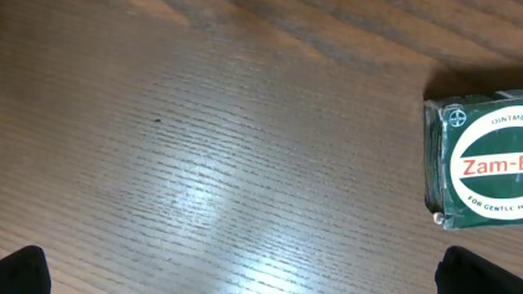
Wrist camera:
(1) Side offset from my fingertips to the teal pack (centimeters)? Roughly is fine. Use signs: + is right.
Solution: 12
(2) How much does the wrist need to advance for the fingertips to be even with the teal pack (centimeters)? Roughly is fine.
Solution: 9
